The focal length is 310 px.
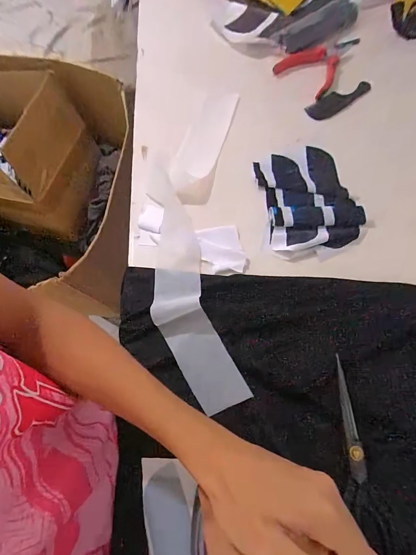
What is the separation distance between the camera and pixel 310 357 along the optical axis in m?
0.422

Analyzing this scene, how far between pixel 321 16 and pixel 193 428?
0.840 m

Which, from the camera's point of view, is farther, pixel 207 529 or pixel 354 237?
pixel 354 237

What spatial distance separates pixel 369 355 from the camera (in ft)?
1.414

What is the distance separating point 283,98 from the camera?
654mm

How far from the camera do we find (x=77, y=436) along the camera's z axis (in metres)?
0.285

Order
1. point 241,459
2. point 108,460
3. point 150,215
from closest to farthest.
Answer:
point 241,459, point 108,460, point 150,215

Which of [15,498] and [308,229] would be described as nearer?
[15,498]

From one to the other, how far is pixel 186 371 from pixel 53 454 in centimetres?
19.8

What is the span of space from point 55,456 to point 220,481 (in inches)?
5.93

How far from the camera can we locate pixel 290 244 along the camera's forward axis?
0.494 meters

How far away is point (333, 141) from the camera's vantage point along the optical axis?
657 mm

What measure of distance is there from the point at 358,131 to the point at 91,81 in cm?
65.1

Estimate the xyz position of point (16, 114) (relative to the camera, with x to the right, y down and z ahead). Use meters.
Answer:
(-0.567, -0.475, 0.942)

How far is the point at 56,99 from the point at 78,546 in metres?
1.029

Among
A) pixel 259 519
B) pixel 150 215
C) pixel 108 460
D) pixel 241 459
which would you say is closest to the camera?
pixel 259 519

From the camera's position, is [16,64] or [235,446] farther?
[16,64]

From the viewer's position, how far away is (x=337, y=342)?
0.428 m

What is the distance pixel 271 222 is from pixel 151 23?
0.547 metres

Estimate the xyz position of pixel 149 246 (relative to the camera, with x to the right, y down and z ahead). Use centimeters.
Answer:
(-9.0, -4.5, 47.8)

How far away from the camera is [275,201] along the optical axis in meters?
0.529

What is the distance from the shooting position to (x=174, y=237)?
0.485 m

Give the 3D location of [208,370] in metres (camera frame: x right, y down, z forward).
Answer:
(0.000, 0.128, 0.418)
